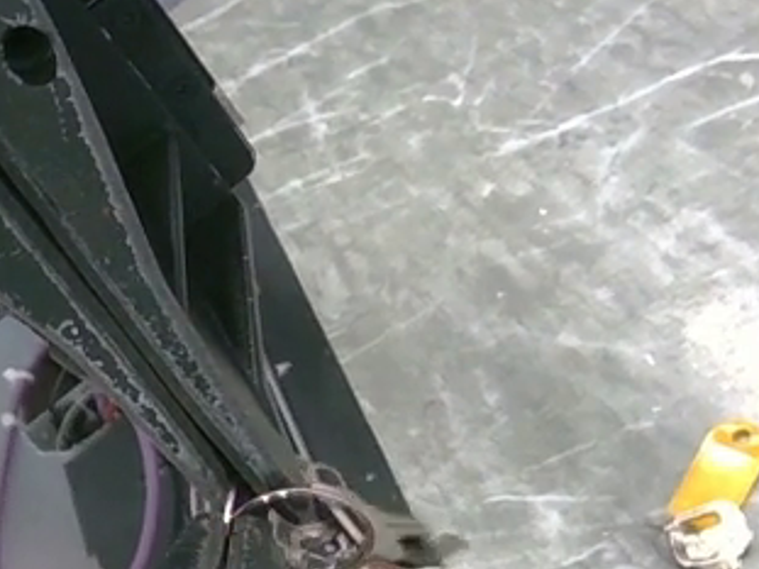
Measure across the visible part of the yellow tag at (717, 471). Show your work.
True span ≈ 2.1 cm
Endpoints: (696, 459), (751, 490)
Span in pixels = sqrt((751 - 696)^2 + (490 - 459)^2) = 63 px
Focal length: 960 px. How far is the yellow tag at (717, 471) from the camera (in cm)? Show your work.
Depth = focal length * true span / span in pixels = 960 * 2.1 / 63 = 32.0 cm
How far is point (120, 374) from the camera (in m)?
0.150
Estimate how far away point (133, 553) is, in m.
0.484
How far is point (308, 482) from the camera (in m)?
0.158
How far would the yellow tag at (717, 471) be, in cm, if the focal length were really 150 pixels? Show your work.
Depth = focal length * true span / span in pixels = 150 * 2.1 / 63 = 5.0 cm
